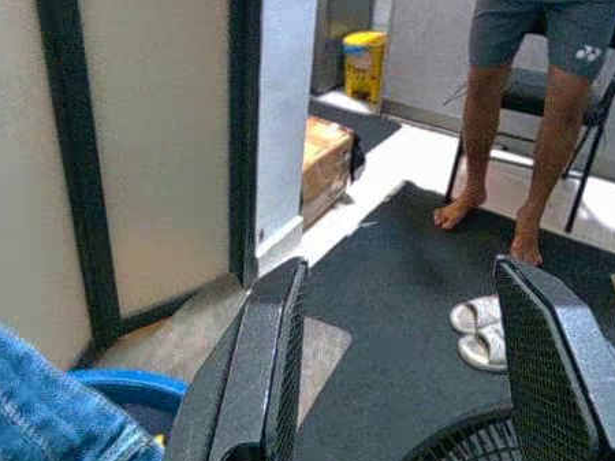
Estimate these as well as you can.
**is the spot at (234,344) nearer to camera compared to the spot at (78,115)**
yes

**The spot at (611,382) vs the spot at (37,385): is the first one farther from the camera?**
no

**What is the distance between the spot at (611,382) and the spot at (279,357), measured point to point (cm)?**
4.6

**what is distance of the spot at (279,357) to the camera
Measure in cm.**
8.3

**From the camera's point of view, which is nearer: the spot at (386,204) or the spot at (19,0)?**
spot at (19,0)

**Between the spot at (19,0) and the spot at (37,385), what's the distance (cm)?**
68.6

**How far is the spot at (386,204) away from the spot at (234,344) (cm)?**
162.1

